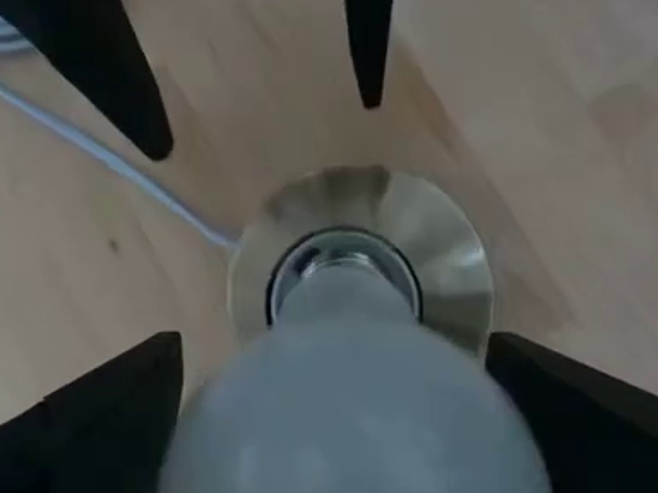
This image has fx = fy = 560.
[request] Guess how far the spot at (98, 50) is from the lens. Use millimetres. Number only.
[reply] 117
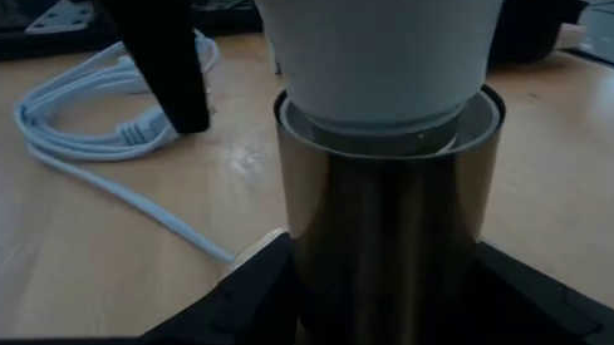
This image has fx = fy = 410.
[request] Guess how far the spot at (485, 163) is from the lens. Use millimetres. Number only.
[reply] 60
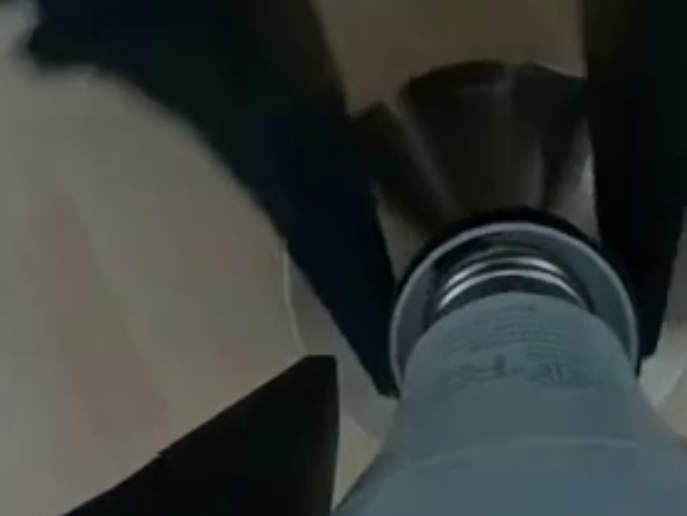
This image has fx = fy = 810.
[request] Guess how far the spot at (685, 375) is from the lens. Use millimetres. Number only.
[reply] 186
